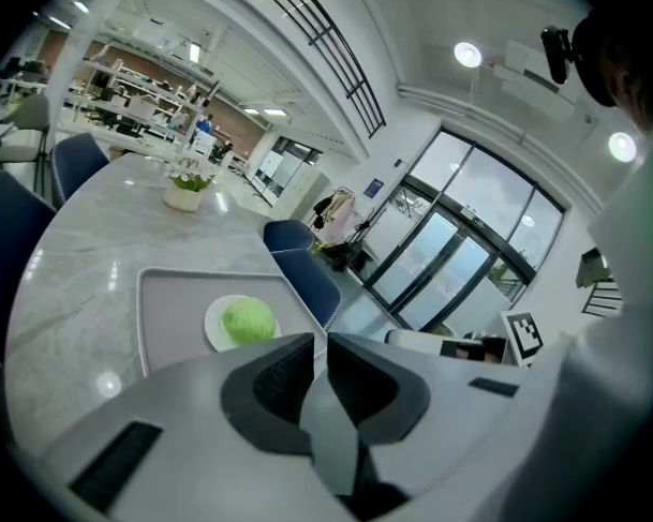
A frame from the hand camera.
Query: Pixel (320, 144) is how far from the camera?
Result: 14.9 ft
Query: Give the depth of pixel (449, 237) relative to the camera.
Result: 9.7 ft
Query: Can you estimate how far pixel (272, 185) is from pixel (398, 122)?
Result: 14.6 ft
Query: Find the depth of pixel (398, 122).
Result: 11.0 ft
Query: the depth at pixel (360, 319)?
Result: 8.2 ft
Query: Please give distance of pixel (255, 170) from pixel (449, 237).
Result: 22.1 ft
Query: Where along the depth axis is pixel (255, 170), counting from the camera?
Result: 18.3 ft
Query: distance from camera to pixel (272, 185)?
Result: 17.4 ft
